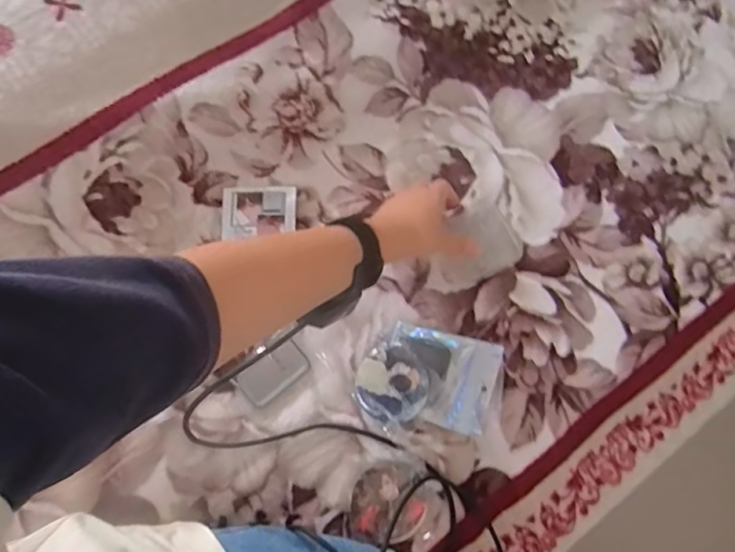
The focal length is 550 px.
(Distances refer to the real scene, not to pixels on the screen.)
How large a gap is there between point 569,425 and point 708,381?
168 mm

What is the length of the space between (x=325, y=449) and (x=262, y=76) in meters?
0.401

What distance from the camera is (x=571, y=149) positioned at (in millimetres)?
640

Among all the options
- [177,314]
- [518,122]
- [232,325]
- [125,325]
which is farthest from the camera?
[518,122]

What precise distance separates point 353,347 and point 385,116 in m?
0.280

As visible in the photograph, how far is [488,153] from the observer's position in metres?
0.642

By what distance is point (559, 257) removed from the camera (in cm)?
59.7

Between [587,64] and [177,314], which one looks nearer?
[177,314]

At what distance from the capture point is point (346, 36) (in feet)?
2.120

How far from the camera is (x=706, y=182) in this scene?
0.624 meters

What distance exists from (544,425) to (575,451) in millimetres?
44

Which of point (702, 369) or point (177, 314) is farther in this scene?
point (702, 369)

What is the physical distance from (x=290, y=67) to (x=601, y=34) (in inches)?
15.36

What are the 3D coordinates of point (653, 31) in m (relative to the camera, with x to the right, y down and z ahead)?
(0.360, -0.307, 0.692)

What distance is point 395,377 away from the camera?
0.546 m

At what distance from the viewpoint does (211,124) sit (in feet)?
1.947

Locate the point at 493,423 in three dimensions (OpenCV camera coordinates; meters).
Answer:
(0.123, 0.144, 0.537)

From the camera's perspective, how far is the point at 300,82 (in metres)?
0.617

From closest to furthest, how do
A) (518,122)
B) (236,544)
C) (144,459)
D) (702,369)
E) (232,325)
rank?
(232,325) → (236,544) → (144,459) → (702,369) → (518,122)

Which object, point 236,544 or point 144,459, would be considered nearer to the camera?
point 236,544

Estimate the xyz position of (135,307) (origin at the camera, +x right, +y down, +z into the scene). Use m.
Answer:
(-0.113, 0.015, 0.268)

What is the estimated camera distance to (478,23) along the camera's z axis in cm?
67.0

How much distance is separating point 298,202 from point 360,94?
0.149m
